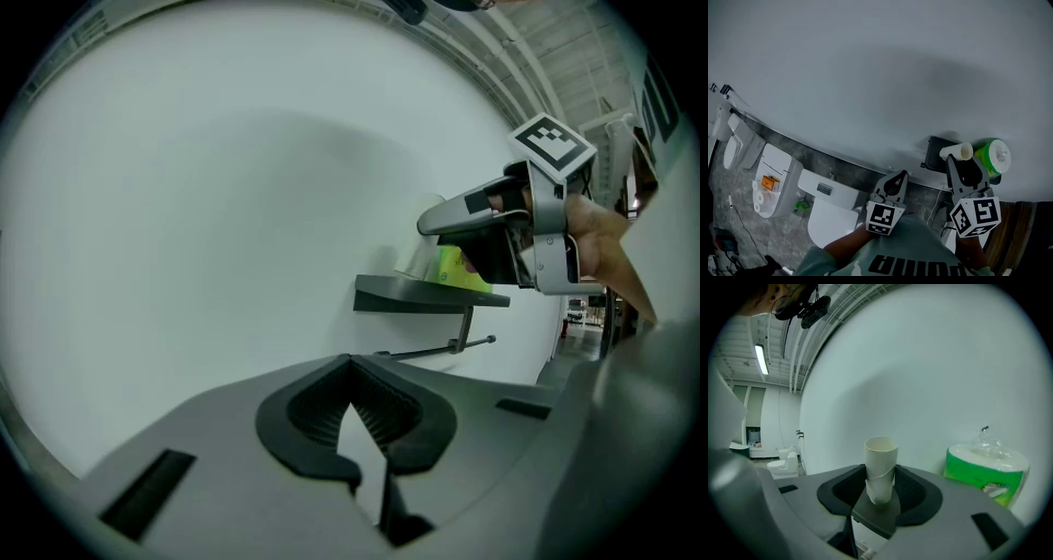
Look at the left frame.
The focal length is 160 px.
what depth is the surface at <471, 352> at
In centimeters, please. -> 33.8 centimeters
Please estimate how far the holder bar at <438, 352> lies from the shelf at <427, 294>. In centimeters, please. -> 10.7 centimeters
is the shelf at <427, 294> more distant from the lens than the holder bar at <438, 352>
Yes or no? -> No
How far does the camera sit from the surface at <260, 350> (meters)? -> 0.182 meters
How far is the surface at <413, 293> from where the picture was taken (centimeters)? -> 13.9 centimeters
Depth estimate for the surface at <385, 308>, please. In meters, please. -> 0.238 meters
